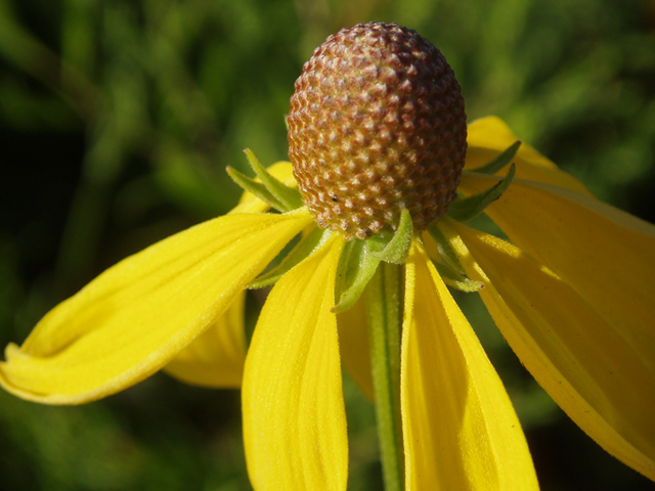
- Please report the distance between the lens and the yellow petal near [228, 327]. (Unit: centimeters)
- 8.9 centimeters.
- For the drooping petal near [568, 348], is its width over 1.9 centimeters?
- No.
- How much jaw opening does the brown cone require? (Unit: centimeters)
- 1.2 centimeters.
